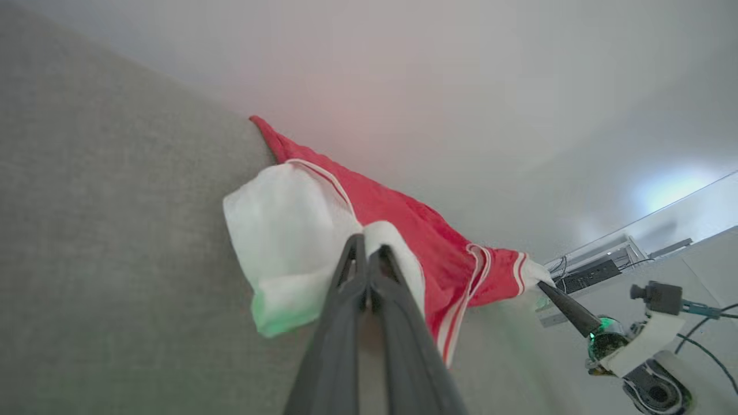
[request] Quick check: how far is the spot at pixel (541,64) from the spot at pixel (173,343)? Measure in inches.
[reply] 19.2 inches
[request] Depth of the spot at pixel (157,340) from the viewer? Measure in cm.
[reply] 13.5 centimetres
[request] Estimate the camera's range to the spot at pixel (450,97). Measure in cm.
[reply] 39.3 centimetres
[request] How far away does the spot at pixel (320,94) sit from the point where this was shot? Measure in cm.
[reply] 35.8 centimetres
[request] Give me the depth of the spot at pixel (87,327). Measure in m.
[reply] 0.121 metres
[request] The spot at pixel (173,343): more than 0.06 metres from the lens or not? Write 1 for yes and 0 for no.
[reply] 1
